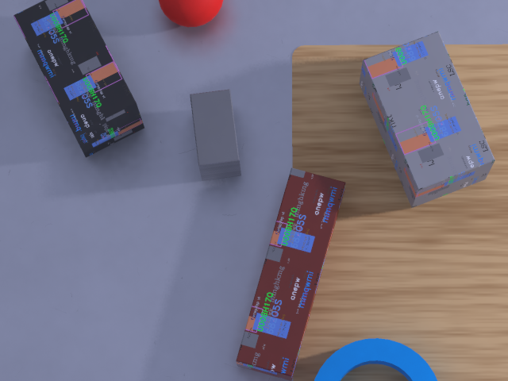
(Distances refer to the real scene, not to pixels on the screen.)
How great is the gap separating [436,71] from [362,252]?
0.582 ft

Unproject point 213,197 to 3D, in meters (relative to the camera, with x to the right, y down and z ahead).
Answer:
(-0.037, 0.006, 1.476)

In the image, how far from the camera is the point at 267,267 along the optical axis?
55.90 inches

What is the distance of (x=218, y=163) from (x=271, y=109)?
3.89 inches

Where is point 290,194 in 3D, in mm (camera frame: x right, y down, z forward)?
(32, 3, 1434)

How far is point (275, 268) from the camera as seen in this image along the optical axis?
1.420 meters

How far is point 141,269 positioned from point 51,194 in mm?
109

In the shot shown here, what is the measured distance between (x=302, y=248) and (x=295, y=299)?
0.046 meters

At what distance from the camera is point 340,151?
1482 millimetres

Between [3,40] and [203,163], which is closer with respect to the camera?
[203,163]

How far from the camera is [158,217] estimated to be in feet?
4.831

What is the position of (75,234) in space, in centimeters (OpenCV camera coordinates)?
(-16.3, 4.0, 147.1)

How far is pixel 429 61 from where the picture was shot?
1422 millimetres

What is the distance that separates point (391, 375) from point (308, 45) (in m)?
0.315

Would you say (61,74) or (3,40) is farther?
(3,40)

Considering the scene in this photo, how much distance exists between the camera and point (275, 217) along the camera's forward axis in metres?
1.470

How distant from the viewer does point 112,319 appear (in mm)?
1452

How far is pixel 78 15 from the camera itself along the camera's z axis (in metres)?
1.427

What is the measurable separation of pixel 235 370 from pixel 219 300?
6.5cm

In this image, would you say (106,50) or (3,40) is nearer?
(106,50)

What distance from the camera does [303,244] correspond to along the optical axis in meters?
1.424
